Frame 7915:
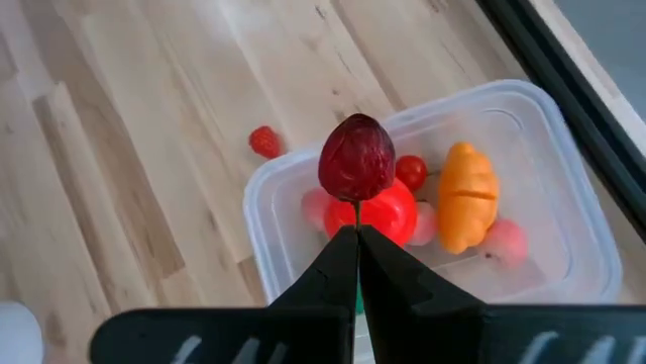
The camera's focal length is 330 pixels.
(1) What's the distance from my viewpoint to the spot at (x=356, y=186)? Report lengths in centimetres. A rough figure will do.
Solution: 10
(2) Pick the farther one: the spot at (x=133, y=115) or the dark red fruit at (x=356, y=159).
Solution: spot at (x=133, y=115)
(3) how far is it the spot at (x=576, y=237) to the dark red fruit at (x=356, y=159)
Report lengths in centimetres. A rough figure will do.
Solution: 14
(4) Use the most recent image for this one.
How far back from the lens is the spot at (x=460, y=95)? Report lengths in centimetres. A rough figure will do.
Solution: 17
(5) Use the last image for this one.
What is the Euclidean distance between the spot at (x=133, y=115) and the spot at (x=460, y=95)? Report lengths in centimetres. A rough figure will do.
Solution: 29
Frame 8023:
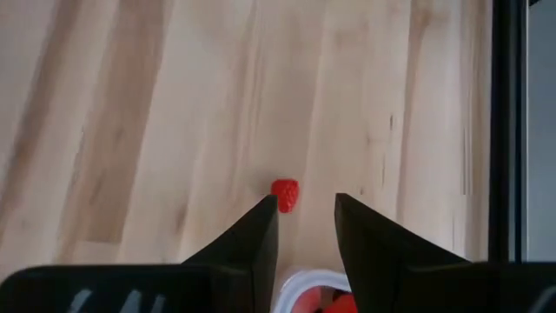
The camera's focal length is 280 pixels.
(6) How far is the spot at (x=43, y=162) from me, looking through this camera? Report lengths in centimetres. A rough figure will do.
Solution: 21
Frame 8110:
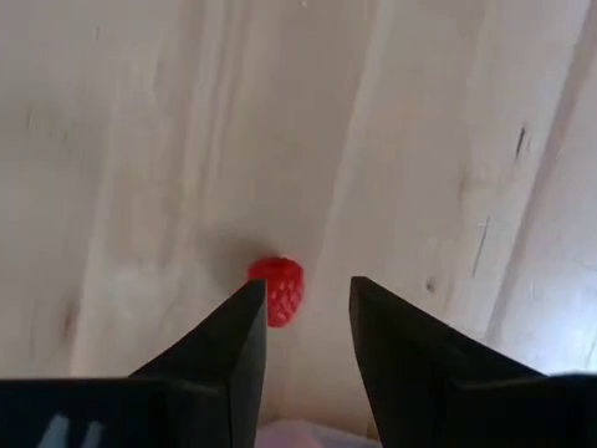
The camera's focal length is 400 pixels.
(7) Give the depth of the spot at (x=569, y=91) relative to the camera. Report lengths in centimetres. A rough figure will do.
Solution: 18
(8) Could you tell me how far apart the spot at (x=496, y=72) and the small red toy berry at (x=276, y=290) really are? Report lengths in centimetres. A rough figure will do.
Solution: 13
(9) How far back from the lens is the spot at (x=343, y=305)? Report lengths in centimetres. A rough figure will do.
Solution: 18
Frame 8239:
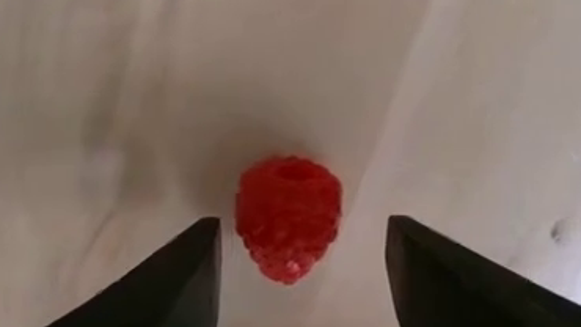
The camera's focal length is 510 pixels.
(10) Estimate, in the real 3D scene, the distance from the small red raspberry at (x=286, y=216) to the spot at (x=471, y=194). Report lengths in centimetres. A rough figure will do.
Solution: 5
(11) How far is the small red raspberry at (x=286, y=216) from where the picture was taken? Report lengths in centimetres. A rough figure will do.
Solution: 11
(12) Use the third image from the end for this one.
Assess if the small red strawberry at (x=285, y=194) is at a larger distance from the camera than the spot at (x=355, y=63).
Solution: No.
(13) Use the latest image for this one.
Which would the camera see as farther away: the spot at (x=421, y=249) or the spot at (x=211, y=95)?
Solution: spot at (x=211, y=95)
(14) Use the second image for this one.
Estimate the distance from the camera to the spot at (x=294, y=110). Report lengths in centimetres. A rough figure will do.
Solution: 25
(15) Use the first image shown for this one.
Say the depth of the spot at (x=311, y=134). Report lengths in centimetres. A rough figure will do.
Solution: 28
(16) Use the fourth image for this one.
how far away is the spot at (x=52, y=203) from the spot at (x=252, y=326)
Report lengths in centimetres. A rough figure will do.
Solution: 6
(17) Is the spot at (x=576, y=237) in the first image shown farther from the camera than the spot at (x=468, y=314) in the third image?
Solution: No.
